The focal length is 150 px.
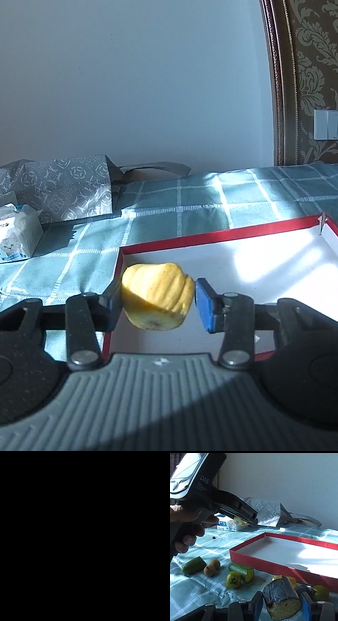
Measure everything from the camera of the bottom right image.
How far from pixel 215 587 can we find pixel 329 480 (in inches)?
31.27

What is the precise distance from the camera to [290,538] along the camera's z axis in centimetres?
49.3

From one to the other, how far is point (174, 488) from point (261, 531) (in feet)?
1.654

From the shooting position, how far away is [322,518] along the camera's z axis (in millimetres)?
827

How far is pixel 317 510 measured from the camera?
837mm

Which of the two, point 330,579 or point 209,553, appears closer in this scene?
point 330,579

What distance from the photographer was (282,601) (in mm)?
109

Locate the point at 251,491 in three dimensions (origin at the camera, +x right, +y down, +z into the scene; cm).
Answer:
(-3.1, -34.9, 113.1)

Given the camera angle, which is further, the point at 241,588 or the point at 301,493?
the point at 301,493

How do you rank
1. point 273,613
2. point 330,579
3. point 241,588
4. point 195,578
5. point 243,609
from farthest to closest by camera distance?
point 195,578
point 241,588
point 330,579
point 273,613
point 243,609

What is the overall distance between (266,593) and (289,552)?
1.073 ft

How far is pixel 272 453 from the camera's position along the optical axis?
93.6 cm

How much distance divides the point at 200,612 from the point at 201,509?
0.162 m

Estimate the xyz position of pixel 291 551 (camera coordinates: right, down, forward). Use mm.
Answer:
(113, 42, 443)

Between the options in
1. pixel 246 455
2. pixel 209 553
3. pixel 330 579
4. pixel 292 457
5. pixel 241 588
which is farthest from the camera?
pixel 246 455

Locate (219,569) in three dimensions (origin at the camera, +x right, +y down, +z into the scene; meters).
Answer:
(-0.091, 0.081, 0.376)

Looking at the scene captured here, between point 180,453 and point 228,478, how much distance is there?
0.494 meters

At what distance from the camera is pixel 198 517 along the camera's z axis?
0.220 meters

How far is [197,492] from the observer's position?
0.581 feet

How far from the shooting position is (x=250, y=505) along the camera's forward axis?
76.4cm

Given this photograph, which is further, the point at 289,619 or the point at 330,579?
the point at 330,579

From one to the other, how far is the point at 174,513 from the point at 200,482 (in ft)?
0.165
